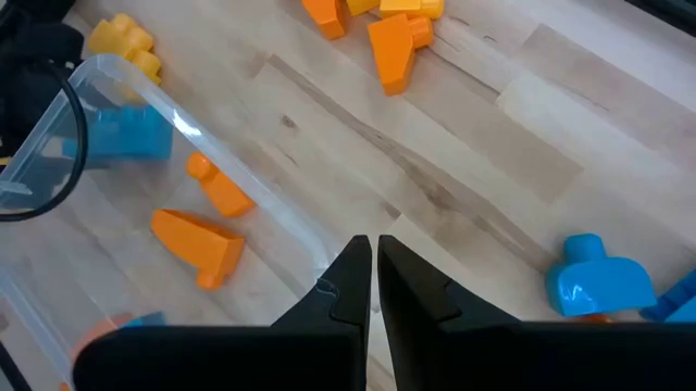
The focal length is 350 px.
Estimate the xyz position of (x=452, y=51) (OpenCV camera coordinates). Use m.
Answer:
(0.103, -0.138, 0.343)

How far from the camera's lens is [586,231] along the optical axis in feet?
0.978

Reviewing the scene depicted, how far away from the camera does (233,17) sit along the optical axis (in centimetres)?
41.1

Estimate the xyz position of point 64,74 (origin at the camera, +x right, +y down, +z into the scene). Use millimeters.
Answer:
(-244, -103, 303)

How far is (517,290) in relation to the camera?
1.005 ft

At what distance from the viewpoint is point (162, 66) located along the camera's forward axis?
42.9 centimetres

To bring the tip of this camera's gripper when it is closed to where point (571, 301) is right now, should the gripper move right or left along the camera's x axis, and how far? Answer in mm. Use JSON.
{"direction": "right", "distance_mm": 161}

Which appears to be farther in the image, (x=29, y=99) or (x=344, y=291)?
(x=29, y=99)

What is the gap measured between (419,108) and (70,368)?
1.628 feet

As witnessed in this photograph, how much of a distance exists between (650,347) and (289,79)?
0.386m

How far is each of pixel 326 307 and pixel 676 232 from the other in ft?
1.141

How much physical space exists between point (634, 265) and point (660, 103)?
143mm

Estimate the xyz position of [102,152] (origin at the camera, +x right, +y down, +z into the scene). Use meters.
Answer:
(-0.270, -0.045, 0.388)

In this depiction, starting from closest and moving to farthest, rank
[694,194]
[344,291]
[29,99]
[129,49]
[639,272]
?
1. [344,291]
2. [639,272]
3. [694,194]
4. [29,99]
5. [129,49]

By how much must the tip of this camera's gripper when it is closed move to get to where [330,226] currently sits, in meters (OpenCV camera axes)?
(-0.027, 0.015, 0.246)

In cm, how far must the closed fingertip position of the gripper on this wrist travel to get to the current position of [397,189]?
23.7

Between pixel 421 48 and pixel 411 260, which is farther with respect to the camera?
pixel 421 48

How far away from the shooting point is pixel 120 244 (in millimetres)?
415

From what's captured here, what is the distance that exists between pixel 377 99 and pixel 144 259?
0.319 meters

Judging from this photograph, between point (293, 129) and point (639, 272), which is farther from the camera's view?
point (293, 129)

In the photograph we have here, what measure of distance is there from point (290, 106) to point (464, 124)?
7.08 inches

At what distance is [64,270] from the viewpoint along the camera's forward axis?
0.432m

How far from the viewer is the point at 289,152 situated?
0.374m

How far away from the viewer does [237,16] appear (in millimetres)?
409

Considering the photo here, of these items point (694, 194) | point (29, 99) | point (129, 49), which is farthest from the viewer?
point (129, 49)

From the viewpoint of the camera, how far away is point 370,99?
0.359 meters

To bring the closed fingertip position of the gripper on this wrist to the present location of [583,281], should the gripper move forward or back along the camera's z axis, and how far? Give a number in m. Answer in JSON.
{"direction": "forward", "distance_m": 0.158}
